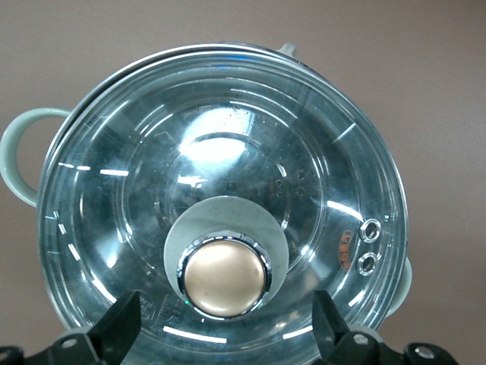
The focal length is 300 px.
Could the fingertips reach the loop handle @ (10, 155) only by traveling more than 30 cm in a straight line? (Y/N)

N

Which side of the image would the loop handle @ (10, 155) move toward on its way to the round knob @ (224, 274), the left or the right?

right

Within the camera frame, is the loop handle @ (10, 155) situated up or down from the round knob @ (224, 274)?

up

